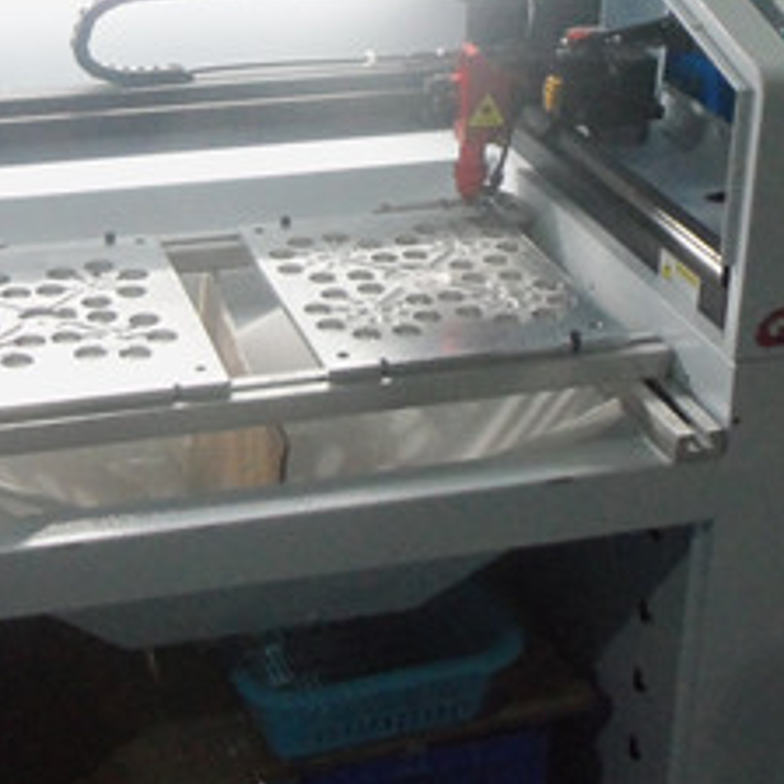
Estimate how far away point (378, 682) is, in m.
1.623
